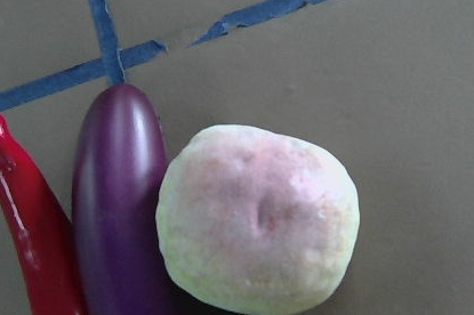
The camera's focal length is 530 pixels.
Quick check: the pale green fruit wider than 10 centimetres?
no
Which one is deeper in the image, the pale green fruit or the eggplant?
the eggplant
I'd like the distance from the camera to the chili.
23.1 centimetres
